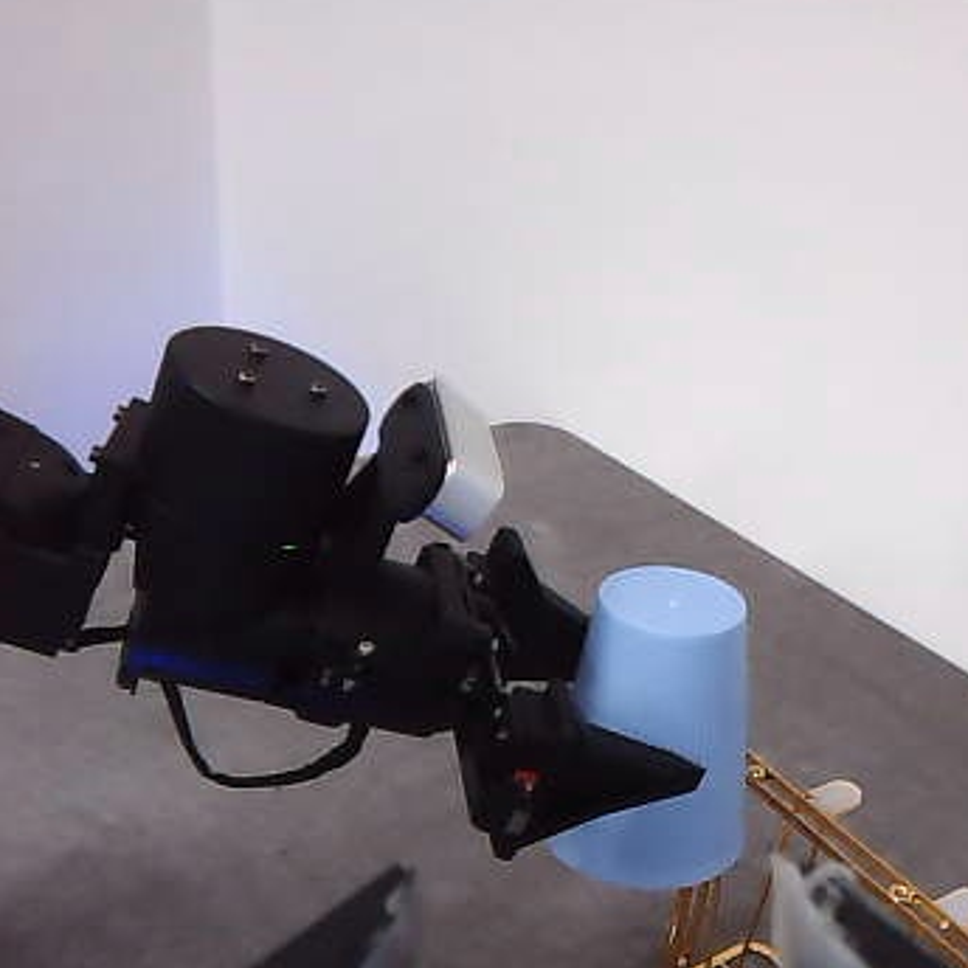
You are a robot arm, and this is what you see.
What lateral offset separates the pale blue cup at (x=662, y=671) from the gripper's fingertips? Roughly 1.3 cm right for the pale blue cup at (x=662, y=671).
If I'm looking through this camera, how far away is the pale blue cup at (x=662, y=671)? Roughly 42.4 cm.
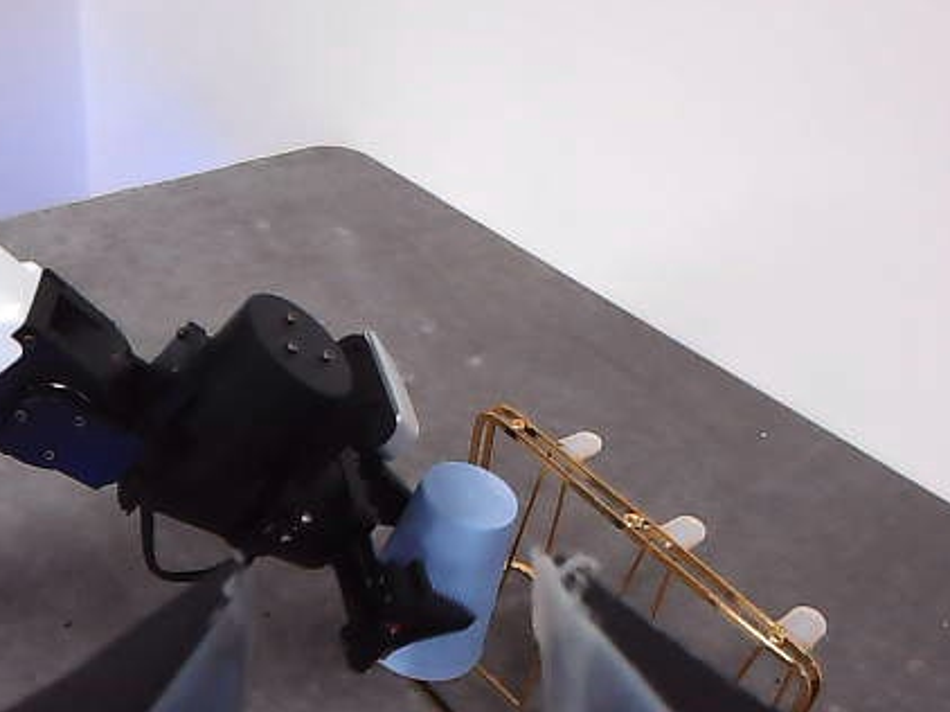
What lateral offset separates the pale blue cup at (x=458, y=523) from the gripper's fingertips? Roughly 2.3 cm right for the pale blue cup at (x=458, y=523).
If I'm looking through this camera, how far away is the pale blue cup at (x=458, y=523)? Roughly 52.6 cm.
